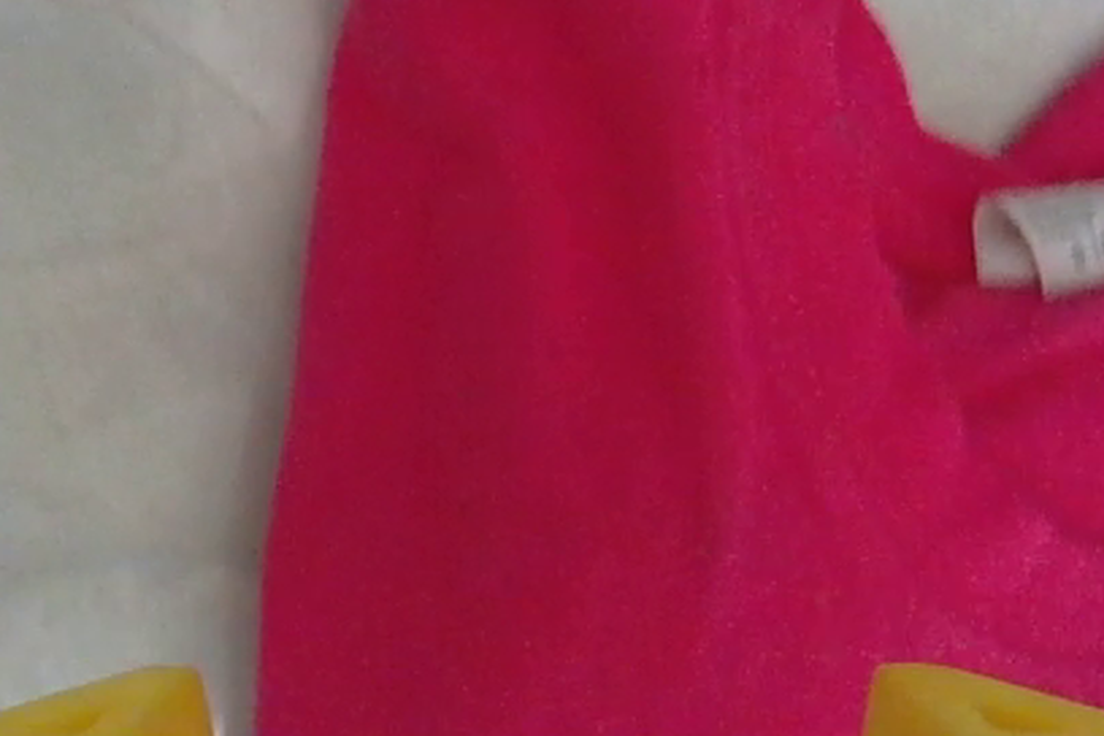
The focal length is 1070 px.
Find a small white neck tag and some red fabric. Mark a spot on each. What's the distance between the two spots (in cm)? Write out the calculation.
Small white neck tag: pixel (1094, 234), depth: about 18.3 cm
Red fabric: pixel (572, 710), depth: about 16.5 cm
Gap in the image plane: about 11.8 cm
Depth gap = 18.3 - 16.5 = 1.8 cm
Distance = sqrt(gap in the image plane^2 + depth gap^2) = sqrt(11.8^2 + 1.8^2) = 11.9 cm
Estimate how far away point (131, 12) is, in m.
0.137
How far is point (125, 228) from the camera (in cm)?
14.4
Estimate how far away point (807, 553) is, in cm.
17.5
